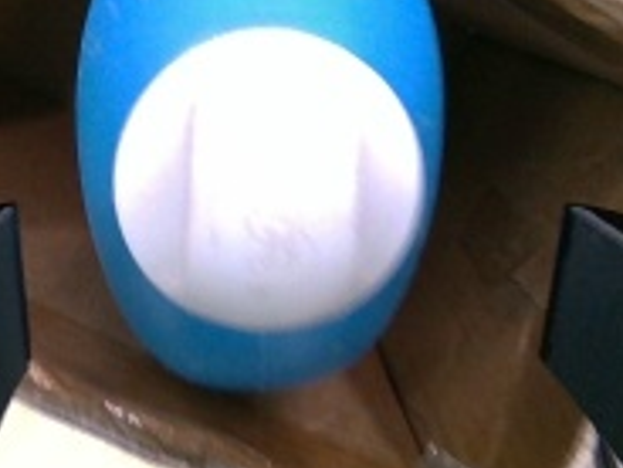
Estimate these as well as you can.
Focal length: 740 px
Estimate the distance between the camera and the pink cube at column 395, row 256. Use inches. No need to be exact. I don't see the pink cube anywhere in the frame.
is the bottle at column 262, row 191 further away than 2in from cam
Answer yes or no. yes
